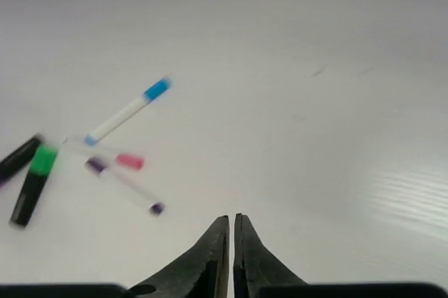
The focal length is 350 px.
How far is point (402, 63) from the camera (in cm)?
31.7
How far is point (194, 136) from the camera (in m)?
0.378
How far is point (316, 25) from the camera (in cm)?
35.9
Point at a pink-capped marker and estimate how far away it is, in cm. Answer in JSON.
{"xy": [130, 161], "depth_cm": 39.3}
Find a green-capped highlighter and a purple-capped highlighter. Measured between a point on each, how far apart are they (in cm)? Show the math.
Green-capped highlighter: at (46, 155), depth ≈ 43.5 cm
Purple-capped highlighter: at (11, 165), depth ≈ 45.4 cm
Gap in the image plane ≈ 5.9 cm
Depth gap = 45.4 − 43.5 = 1.9 cm
Total distance = √(gap in the image plane² + depth gap²) = √(5.9² + 1.9²) = 6.2 cm
